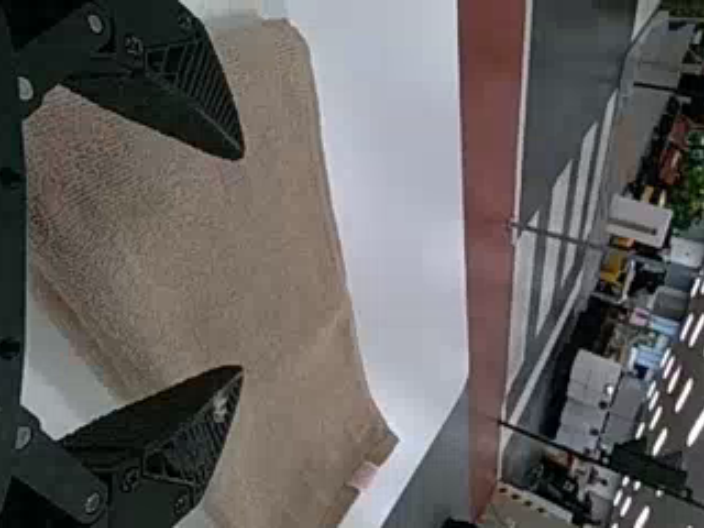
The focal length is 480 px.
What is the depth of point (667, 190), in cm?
925.2
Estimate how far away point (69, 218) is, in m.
0.190
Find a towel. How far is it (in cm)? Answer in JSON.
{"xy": [190, 280], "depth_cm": 24.8}
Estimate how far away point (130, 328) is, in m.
0.227
